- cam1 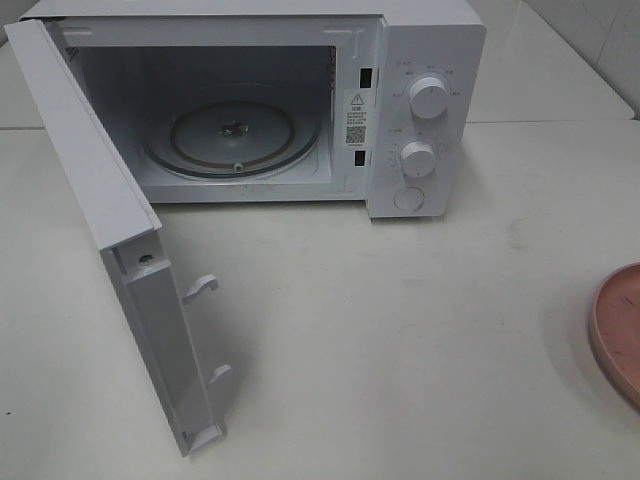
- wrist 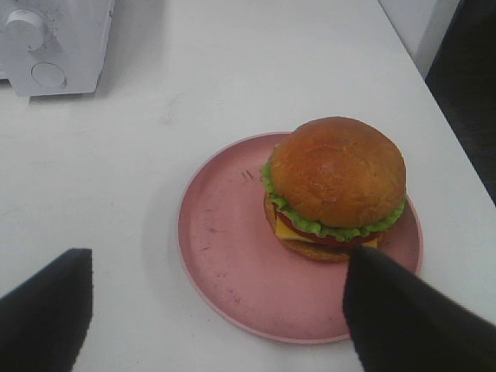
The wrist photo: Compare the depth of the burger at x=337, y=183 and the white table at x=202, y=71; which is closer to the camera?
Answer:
burger
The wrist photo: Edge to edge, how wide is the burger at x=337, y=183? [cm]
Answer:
10.7
